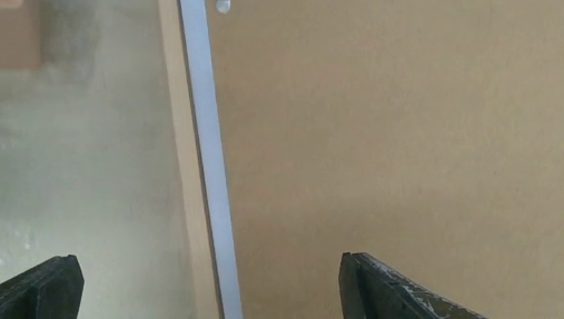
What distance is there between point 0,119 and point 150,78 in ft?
0.374

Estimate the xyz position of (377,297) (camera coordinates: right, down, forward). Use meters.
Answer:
(0.024, 0.035, 0.120)

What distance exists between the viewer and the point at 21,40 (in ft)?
0.988

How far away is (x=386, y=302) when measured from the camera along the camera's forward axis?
0.373ft

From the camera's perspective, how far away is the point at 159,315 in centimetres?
32.9

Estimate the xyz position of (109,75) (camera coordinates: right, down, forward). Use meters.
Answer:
(-0.134, -0.065, 0.362)

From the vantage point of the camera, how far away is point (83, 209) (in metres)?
0.330

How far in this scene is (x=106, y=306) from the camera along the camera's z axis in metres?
0.319

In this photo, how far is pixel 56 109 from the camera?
341mm

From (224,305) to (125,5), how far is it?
9.82 inches

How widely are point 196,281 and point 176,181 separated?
0.253ft

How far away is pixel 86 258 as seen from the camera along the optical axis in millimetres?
322

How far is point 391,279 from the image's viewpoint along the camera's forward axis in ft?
0.387

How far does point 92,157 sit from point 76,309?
0.226 meters

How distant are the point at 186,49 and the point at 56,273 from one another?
11.45 inches

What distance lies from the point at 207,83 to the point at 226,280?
157mm

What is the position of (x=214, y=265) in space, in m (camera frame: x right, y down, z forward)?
(-0.051, 0.078, 0.348)

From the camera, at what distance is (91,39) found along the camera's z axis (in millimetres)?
364
